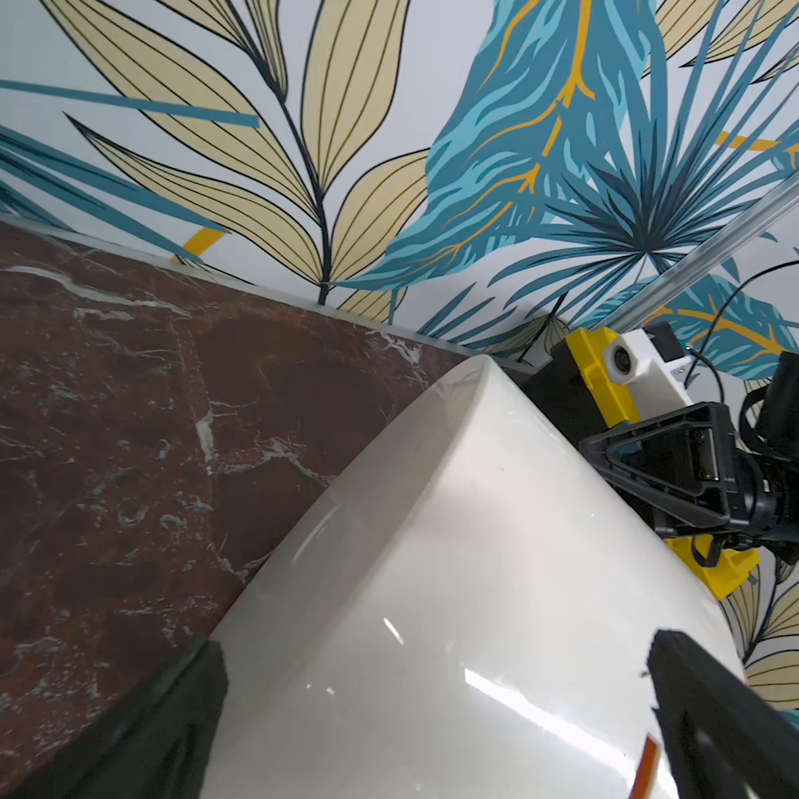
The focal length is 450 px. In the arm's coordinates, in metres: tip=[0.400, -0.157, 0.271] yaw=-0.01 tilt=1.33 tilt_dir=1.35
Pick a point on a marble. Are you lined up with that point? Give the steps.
Marble: at (80, 425)
Spot straight below the gripper: (109, 782)
Error right in the image ≈ -0.099 m
Error up in the image ≈ 0.169 m
Image right, in the arm's axes = (cos(yaw), sin(yaw)) = (cos(-0.01), sin(-0.01)) = (1.000, -0.010)
Image up, in the arm's axes = (-sin(yaw), cos(yaw)) = (0.010, 1.000)
Move = error right * image right + error up * image up = -0.099 * (1.000, -0.010) + 0.169 * (0.010, 1.000) = (-0.097, 0.170) m
New position = tip + move = (0.400, -0.157) + (-0.097, 0.170) = (0.303, 0.013) m
Distance to move = sqrt((-0.097)^2 + 0.170^2) = 0.196 m
Lined up (within 0.02 m)? 0.196 >= 0.02, so no
